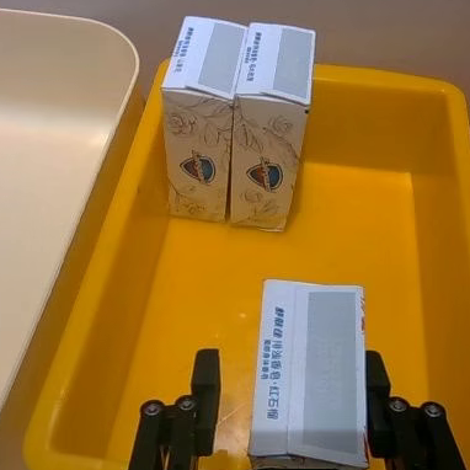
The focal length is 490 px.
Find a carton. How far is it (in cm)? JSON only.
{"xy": [198, 87], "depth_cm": 22.6}
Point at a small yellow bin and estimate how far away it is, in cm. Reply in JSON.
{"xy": [386, 217], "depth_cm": 31.9}
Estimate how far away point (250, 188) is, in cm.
27.3
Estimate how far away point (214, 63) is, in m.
0.235
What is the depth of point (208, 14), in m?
0.285
